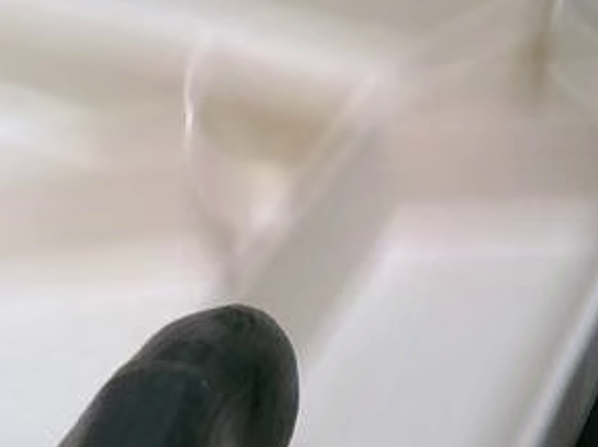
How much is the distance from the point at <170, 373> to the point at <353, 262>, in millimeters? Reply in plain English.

As the crow flies, the point at <170, 373> to the point at <353, 262> is 94 mm.

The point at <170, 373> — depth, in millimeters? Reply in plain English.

The camera depth at the point at <170, 373> is 75 mm.

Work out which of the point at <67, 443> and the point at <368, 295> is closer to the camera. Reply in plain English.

Of the two, the point at <67, 443> and the point at <368, 295>, the one nearest the camera is the point at <67, 443>.

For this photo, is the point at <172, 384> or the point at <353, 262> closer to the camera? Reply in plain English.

Of the point at <353, 262> and the point at <172, 384>, the one nearer the lens is the point at <172, 384>.

